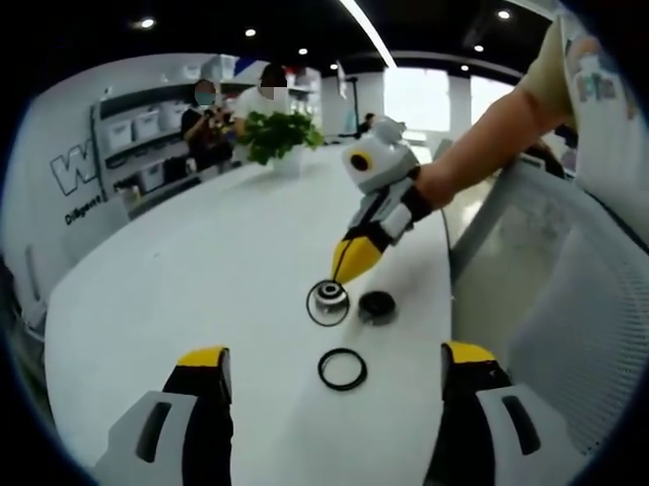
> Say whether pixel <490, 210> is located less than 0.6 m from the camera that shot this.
yes
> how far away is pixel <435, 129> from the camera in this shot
3.96 m
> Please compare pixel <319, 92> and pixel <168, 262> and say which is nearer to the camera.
pixel <168, 262>
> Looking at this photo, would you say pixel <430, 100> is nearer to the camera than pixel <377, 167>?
no
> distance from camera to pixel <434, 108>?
3.74 m
